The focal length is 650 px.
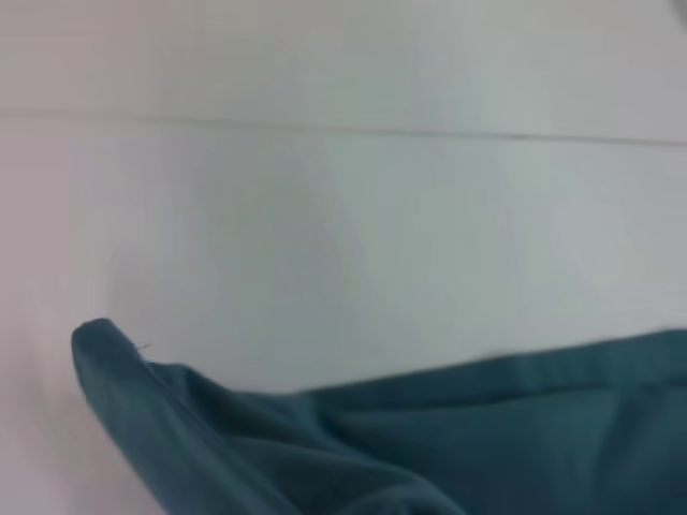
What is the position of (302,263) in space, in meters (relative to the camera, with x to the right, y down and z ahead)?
(-0.020, 0.001, 0.392)

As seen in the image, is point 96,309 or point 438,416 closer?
point 96,309

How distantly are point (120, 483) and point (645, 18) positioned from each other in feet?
2.877

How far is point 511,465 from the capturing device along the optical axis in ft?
1.278

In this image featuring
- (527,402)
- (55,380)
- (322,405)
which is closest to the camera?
(55,380)

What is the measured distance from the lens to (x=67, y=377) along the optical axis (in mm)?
296

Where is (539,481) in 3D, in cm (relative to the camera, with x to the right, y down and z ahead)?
(12.2, 13.2, 39.5)

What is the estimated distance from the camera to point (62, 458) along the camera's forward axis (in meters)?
0.279

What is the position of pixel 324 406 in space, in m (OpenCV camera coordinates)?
(-0.006, 0.078, 0.351)

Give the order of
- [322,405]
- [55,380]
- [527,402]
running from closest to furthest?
[55,380] → [322,405] → [527,402]

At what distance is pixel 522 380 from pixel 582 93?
0.375m

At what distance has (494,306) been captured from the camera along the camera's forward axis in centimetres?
45.5

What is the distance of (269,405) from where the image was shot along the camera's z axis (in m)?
0.335

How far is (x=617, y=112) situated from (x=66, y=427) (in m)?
0.625

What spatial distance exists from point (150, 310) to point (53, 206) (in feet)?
0.240

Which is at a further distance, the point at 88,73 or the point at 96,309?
the point at 88,73

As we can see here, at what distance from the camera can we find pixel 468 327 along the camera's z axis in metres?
0.432

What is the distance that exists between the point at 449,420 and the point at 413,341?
51mm

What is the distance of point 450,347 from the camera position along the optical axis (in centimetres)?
41.6

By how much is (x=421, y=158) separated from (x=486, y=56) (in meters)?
0.184

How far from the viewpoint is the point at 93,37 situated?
0.403 meters

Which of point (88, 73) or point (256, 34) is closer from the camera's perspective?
point (88, 73)

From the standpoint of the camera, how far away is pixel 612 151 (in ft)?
2.120
